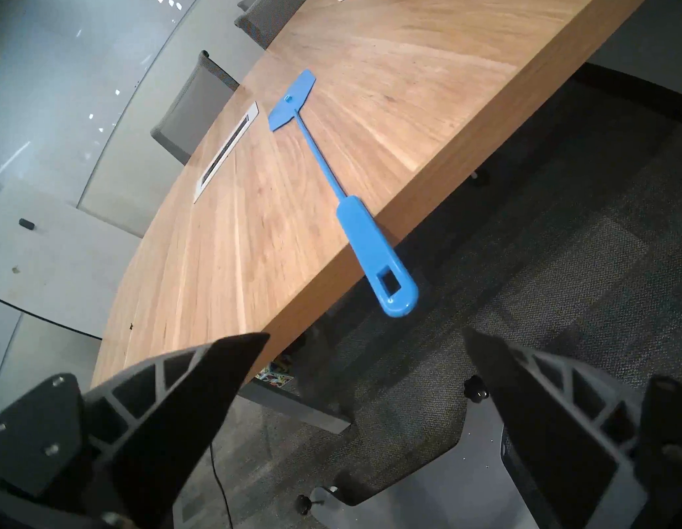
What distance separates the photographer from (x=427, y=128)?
210 mm

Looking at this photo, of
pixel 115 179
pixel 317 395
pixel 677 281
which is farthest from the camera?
pixel 115 179

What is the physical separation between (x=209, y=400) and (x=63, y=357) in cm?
275.3

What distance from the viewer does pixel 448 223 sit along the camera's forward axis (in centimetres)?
110.6

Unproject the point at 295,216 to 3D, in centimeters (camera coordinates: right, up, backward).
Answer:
(-4.3, 4.6, -30.4)

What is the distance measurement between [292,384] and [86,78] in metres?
2.786

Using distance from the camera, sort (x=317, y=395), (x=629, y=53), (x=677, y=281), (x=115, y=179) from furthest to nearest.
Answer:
1. (x=115, y=179)
2. (x=317, y=395)
3. (x=629, y=53)
4. (x=677, y=281)

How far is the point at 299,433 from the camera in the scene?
4.097ft

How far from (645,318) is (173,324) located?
93.1cm

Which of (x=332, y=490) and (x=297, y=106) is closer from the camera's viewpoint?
(x=297, y=106)

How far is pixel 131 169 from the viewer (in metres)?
2.701

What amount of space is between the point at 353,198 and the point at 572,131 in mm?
1032

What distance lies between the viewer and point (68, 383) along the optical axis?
0.057m

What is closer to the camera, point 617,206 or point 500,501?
point 500,501

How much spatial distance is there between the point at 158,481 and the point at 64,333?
112.78 inches

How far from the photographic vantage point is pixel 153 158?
2.708m

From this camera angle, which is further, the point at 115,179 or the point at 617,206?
the point at 115,179

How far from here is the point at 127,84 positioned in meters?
2.302

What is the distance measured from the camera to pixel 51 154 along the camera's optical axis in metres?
2.384

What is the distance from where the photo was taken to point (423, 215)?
22.3cm

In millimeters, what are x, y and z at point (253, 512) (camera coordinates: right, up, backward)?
(-381, -1056, -1264)

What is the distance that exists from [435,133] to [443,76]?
0.193 ft

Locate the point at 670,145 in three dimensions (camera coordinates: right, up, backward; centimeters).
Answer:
(87.6, 31.2, -64.6)
